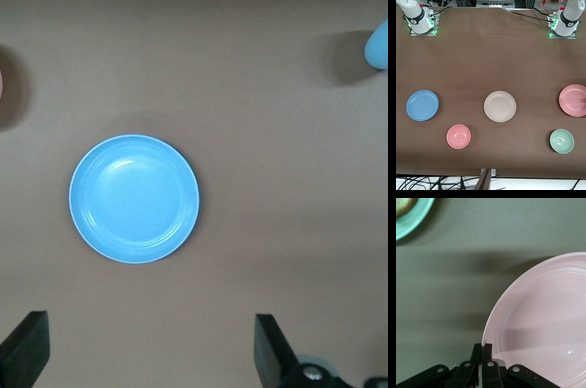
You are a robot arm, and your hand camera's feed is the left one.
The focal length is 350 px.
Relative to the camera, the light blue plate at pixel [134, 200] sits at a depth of 548 millimetres.
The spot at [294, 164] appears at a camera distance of 551 millimetres.
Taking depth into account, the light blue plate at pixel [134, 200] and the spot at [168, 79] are 192 millimetres apart.
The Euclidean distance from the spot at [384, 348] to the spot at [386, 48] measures 467 millimetres.
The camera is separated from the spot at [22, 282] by 567 millimetres.
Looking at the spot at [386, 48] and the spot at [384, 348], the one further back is the spot at [384, 348].
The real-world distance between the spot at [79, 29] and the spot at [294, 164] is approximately 388 millimetres.
